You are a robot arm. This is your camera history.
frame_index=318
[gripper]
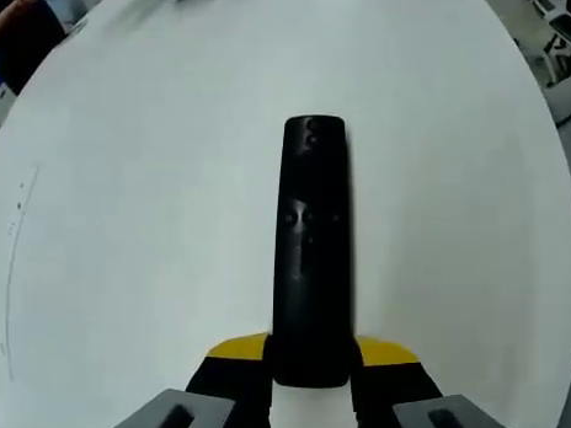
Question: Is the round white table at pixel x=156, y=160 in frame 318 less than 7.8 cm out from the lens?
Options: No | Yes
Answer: No

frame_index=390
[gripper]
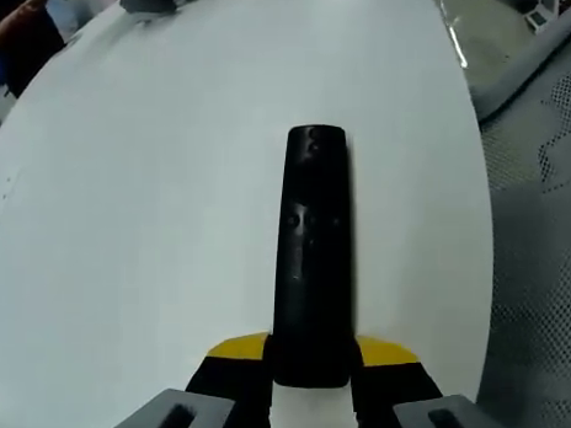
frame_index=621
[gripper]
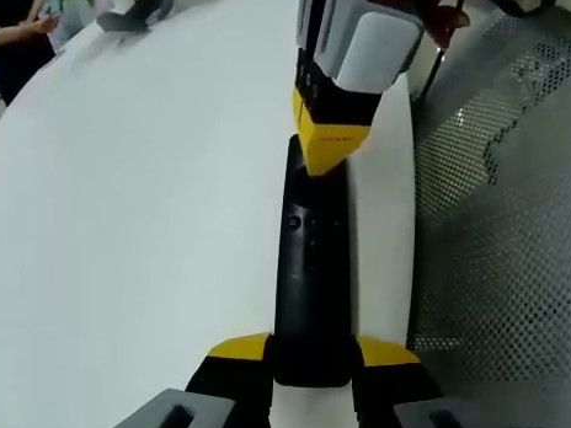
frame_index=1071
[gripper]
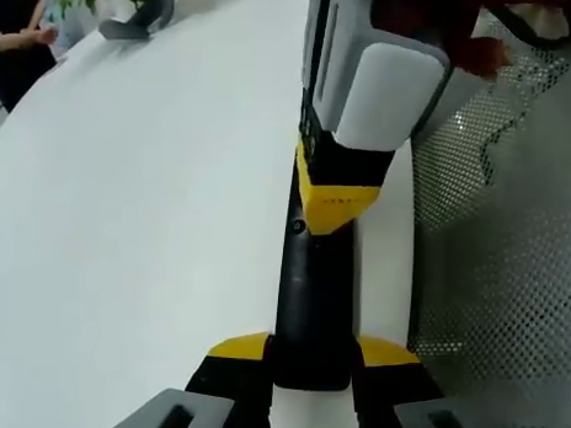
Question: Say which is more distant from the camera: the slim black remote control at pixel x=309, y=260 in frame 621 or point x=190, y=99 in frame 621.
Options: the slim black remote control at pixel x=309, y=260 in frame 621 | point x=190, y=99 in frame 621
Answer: point x=190, y=99 in frame 621

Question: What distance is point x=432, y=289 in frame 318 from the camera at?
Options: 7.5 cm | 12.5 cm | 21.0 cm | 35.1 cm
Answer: 12.5 cm

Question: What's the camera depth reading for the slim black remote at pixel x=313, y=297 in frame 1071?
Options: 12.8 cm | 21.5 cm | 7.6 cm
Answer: 12.8 cm

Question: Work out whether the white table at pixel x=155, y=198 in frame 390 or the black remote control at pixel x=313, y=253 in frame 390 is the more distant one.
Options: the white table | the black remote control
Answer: the white table

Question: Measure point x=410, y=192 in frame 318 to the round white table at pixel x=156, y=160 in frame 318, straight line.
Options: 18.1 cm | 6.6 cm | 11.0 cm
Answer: 18.1 cm

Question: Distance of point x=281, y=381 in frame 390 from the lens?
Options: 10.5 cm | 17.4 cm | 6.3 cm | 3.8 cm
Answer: 10.5 cm

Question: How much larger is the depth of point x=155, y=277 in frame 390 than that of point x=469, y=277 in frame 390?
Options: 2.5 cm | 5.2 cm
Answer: 2.5 cm

